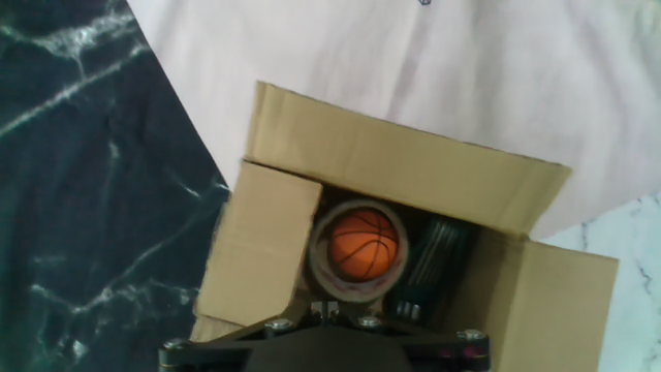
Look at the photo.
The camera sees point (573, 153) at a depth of 46.1 cm.
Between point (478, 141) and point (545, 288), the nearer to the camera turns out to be point (545, 288).
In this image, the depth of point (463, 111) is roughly 45.7 cm.
